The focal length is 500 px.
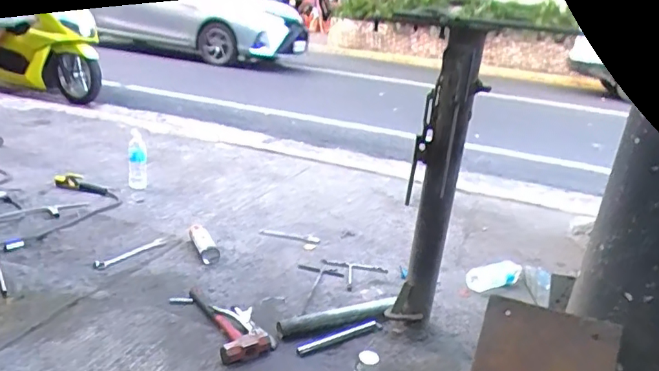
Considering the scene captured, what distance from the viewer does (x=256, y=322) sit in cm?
144.8

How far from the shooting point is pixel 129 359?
1.254 meters

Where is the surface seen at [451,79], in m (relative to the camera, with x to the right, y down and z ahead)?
(0.288, -0.251, 1.170)

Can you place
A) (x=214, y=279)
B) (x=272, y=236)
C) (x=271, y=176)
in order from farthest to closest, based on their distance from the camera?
(x=271, y=176) → (x=272, y=236) → (x=214, y=279)

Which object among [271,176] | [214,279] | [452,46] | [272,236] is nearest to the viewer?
[452,46]

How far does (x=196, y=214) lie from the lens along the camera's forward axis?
7.282 ft

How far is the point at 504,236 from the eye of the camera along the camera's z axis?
7.602ft

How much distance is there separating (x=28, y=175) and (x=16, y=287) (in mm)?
1024

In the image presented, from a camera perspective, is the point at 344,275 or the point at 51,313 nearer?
the point at 51,313

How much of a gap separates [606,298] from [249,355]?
873 millimetres

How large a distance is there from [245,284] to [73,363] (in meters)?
0.577

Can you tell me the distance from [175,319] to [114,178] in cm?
150.5

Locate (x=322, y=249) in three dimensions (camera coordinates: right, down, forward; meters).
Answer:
(-0.029, 0.247, 1.919)

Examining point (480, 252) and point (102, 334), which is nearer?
point (102, 334)

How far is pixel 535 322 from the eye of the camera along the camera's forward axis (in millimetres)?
1234

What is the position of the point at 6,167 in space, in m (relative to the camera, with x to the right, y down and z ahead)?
(-1.569, -0.089, 2.403)

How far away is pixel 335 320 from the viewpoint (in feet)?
4.740

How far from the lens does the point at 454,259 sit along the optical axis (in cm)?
202.3

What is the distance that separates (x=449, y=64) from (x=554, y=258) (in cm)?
134.5

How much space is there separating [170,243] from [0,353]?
75.8 cm

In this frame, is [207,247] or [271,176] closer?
[207,247]

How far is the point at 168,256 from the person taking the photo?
1.811 meters

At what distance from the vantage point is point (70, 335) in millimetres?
1302
